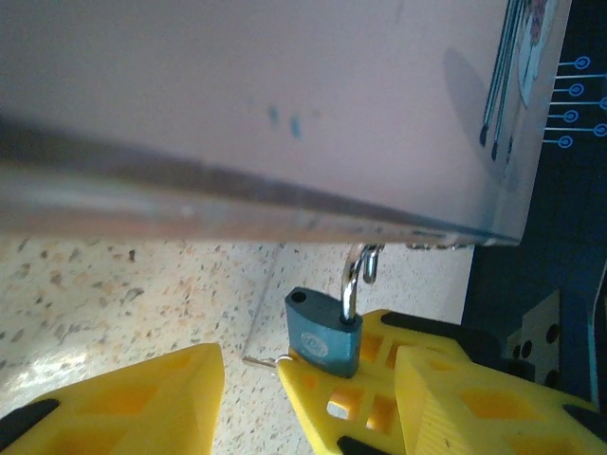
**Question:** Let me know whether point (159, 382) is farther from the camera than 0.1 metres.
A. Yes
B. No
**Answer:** B

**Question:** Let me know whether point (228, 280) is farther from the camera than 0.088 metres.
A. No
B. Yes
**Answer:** B

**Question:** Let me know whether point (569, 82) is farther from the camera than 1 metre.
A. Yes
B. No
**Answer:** B

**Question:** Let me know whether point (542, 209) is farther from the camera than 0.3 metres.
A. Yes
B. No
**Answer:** A

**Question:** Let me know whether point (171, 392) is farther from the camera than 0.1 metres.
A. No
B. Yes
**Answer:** A

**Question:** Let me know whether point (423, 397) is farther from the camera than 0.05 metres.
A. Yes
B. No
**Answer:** A

